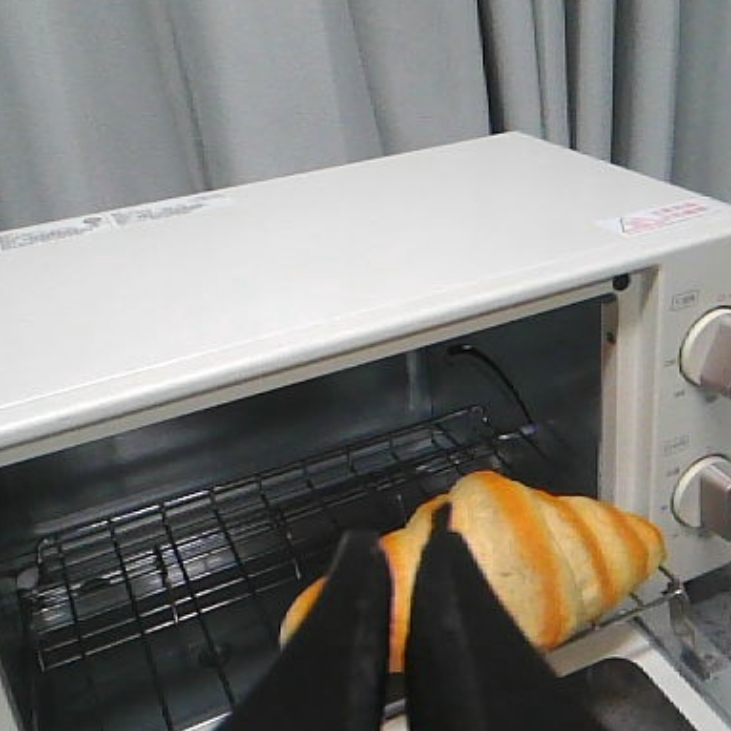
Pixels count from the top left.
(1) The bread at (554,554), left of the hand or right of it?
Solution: right
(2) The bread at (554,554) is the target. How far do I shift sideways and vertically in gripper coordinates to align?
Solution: right by 5.8 cm; down by 12.3 cm
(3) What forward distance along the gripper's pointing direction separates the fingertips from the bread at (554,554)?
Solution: 19.2 cm
